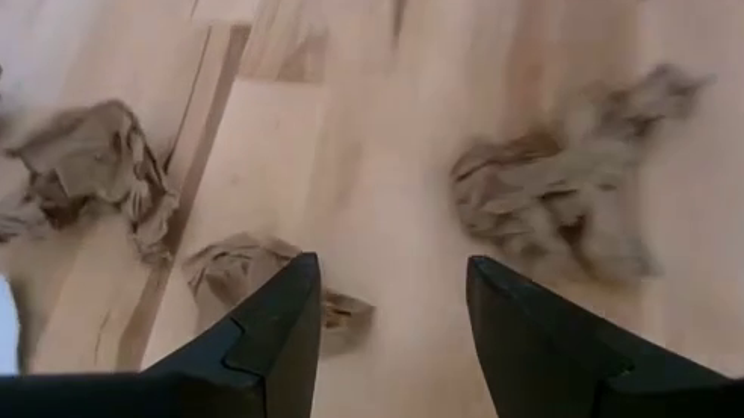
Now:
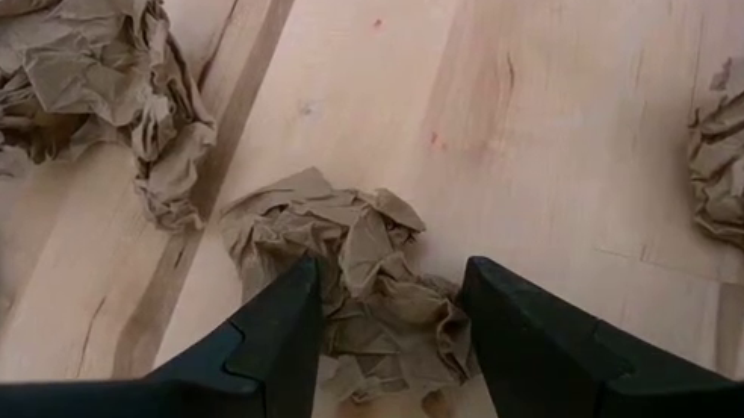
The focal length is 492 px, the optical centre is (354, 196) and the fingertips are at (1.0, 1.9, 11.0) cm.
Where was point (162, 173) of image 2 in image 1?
[145, 229]
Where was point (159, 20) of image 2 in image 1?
[139, 135]
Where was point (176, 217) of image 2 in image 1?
[155, 255]
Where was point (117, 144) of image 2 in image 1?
[111, 213]
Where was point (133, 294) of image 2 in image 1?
[127, 312]
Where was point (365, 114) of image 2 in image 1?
[273, 180]
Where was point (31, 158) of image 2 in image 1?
[54, 227]
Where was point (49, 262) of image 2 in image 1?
[67, 296]
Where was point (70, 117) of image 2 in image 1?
[78, 198]
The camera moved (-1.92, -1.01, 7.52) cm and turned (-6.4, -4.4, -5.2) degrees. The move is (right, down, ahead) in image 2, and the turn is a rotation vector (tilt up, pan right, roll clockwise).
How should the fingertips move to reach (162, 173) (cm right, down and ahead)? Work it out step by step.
Match in image 1: (145, 229)
Lens distortion: small
With the camera's turn undone = (145, 229) rotated by (6.4, 4.4, 5.2) degrees = (189, 157)
Shift in x = 189 − 162 = 27 px
Pixels from centre = 189 − 354 = -165 px
Depth = (focal length × move right − pixels from centre × move ahead) / shift = (492 × (-1.92) − (-165) × 7.52) / 27 = (-944.64 − (-1240.8)) / 27 = 296.16 / 27 = 11.0 cm
Right of the camera = (x − centre x) × depth / focal length = (162 − 354) × 11.0 / 492 = -4.3 cm
Down from the camera = (y − centre y) × depth / focal length = (173 − 196) × 11.0 / 492 = -0.5 cm
Offset = (right, down, depth) − fingertips = (-4.3, -0.5, 11.0) − (1.0, 1.9, 11.0) = (-5.3, -2.4, 0.0) cm
Between the fingers? no
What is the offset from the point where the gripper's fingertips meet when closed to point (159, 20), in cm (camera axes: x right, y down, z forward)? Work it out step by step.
Match in image 1: (139, 135)
Lens distortion: small
With the camera's turn undone = (139, 135) rotated by (6.4, 4.4, 5.2) degrees = (187, 63)
Shift in y = 63 − 20 = 43 px
Pixels from centre = 63 − 196 = -133 px
Depth = (focal length × move down − pixels from centre × move ahead) / shift = (492 × (-1.01) − (-133) × 7.52) / 43 = (-496.92 − (-1000.16)) / 43 = 503.24 / 43 = 11.7 cm
Right of the camera = (x − centre x) × depth / focal length = (159 − 354) × 11.7 / 492 = -4.6 cm
Down from the camera = (y − centre y) × depth / focal length = (20 − 196) × 11.7 / 492 = -4.2 cm
Offset = (right, down, depth) − fingertips = (-4.6, -4.2, 11.7) − (1.0, 1.9, 11.0) = (-5.6, -6.1, 0.7) cm
Between the fingers? no
